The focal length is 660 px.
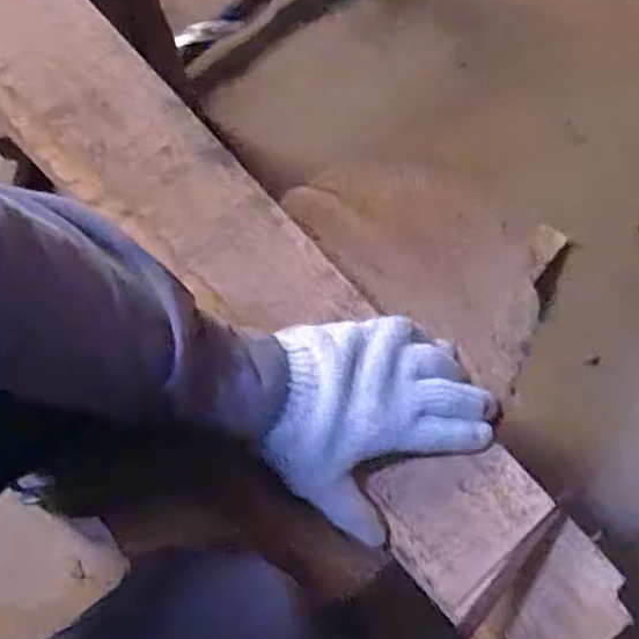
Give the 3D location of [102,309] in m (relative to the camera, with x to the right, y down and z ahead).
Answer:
(-0.112, -0.004, 0.335)

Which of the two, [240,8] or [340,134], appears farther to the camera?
[340,134]

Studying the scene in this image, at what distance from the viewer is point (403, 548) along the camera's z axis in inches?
17.63

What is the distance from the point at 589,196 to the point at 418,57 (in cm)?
37.3

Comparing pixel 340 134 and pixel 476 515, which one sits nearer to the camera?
pixel 476 515

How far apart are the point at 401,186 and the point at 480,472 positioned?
773 millimetres

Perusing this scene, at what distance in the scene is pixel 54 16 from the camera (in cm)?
52.2

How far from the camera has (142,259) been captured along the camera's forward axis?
0.35m

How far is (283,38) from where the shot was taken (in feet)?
3.40

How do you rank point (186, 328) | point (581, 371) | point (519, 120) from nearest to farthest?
1. point (186, 328)
2. point (581, 371)
3. point (519, 120)

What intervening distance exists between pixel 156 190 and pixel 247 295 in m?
0.11

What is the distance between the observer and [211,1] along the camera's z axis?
1172mm

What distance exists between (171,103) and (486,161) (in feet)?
2.48

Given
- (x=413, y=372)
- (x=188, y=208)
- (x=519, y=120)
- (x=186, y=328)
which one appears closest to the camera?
(x=186, y=328)

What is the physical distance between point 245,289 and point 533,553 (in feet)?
0.91

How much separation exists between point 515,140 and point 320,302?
77.9cm

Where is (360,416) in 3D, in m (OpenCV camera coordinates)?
(0.026, 0.064, 0.423)

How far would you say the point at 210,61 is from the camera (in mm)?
1018

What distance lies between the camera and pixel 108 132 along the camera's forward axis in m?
0.50

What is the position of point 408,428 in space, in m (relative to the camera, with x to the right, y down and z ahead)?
(0.059, 0.074, 0.433)

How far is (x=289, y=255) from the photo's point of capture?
1.612 feet

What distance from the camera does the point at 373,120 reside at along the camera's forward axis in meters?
1.12
